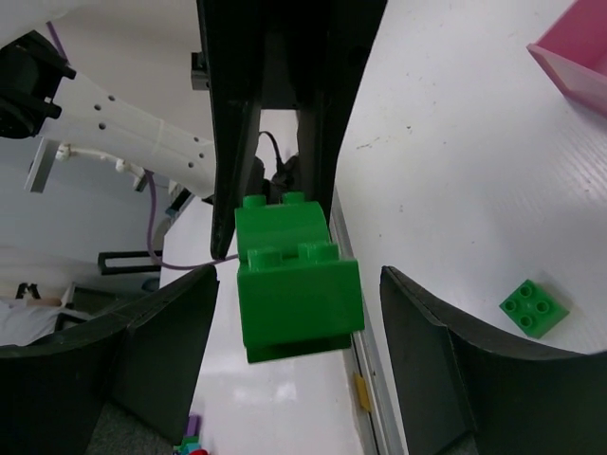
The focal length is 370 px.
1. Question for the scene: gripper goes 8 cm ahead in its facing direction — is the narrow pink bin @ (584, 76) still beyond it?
yes
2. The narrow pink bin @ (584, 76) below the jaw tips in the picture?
no
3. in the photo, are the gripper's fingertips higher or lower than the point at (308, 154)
lower
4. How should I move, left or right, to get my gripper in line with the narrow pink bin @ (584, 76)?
right
